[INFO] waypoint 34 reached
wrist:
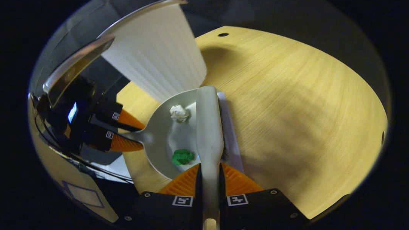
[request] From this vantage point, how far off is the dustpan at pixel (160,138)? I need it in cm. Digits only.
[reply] 24.2
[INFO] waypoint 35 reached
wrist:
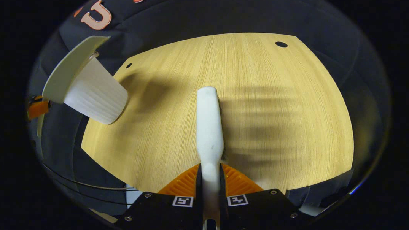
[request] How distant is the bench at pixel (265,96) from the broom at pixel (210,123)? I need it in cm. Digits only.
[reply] 15.4
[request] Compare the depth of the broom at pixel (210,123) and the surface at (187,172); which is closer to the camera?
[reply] surface at (187,172)
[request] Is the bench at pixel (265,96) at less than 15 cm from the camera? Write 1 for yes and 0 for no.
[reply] 0
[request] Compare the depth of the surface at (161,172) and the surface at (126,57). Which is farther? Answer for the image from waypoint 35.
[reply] surface at (126,57)
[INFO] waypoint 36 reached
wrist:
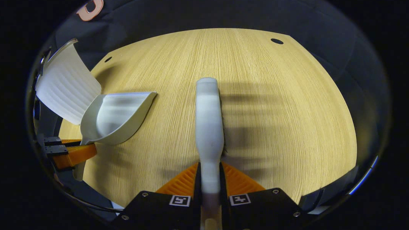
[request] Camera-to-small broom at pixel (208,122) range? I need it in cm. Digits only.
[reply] 15.0
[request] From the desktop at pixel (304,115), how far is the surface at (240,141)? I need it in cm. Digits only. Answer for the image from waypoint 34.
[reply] 14.9
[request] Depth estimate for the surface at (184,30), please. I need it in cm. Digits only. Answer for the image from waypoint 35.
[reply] 40.8
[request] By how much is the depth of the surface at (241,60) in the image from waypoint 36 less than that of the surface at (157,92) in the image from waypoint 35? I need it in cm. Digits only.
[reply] 6.4
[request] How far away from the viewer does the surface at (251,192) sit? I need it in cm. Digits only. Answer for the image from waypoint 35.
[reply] 8.0
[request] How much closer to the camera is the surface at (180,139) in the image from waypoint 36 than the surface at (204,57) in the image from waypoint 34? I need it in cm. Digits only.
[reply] 18.8
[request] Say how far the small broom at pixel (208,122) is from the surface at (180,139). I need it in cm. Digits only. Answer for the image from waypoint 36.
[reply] 6.6
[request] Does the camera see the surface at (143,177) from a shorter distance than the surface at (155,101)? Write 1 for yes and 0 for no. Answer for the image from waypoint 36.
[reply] 1
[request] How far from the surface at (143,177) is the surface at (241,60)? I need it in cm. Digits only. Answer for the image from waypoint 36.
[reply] 34.4
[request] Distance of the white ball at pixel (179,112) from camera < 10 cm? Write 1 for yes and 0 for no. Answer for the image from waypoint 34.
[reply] 0
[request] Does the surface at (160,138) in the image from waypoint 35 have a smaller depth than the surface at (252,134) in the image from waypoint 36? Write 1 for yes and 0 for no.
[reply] 0
